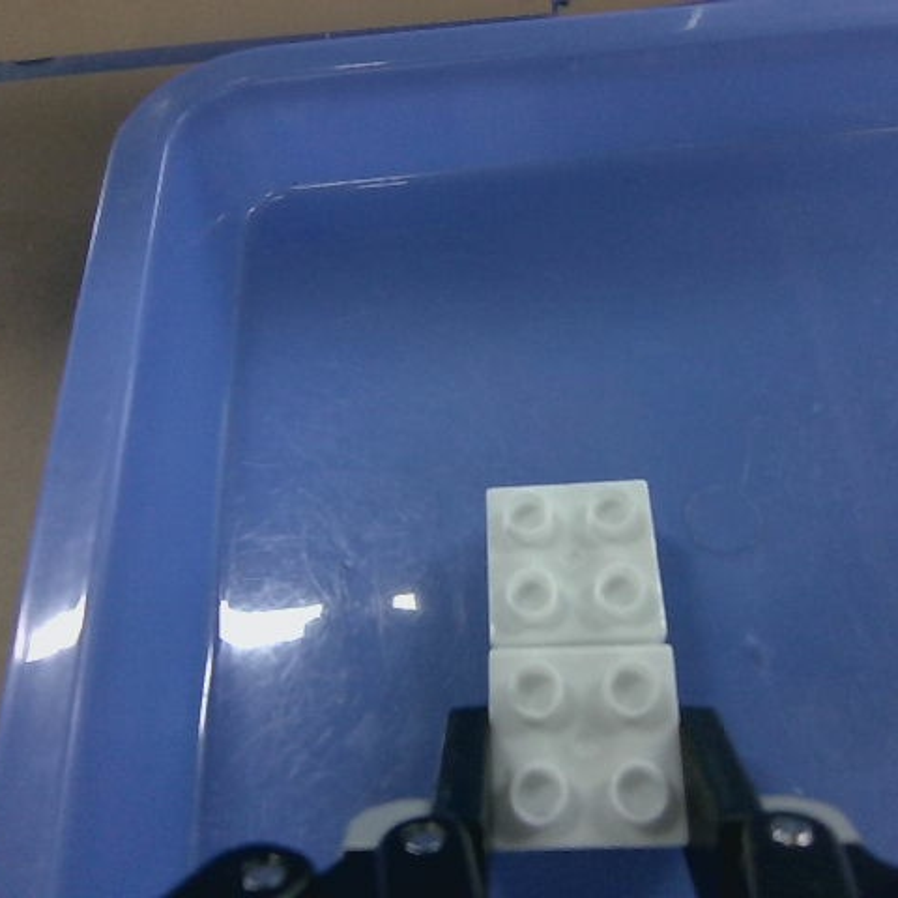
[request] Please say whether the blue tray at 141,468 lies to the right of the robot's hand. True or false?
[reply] False
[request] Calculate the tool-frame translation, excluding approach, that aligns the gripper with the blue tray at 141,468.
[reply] 3.5 inches left, 2.0 inches up
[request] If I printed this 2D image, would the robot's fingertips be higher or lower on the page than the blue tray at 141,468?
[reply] Lower
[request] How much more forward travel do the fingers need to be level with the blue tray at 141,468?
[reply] Around 0.9 inches
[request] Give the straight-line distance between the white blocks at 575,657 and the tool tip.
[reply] Around 0.9 inches
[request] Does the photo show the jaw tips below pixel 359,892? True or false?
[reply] False
